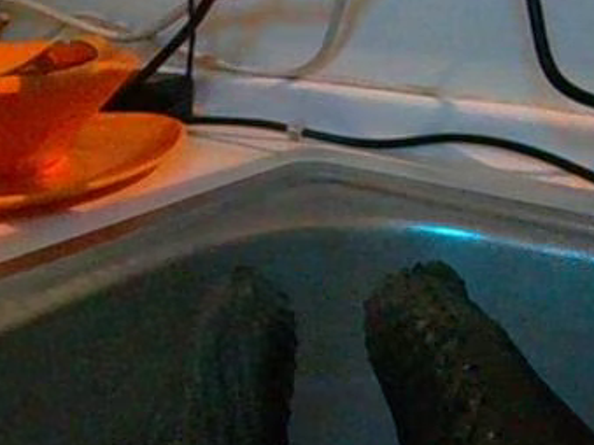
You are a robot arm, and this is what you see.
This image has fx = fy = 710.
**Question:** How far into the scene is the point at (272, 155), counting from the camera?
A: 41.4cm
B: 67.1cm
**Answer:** A: 41.4cm

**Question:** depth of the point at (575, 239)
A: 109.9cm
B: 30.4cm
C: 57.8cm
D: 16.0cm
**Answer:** B: 30.4cm

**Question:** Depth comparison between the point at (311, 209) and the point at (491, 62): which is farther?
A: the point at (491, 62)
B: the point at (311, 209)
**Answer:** A: the point at (491, 62)

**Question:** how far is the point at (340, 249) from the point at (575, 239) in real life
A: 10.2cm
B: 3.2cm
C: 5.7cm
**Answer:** A: 10.2cm

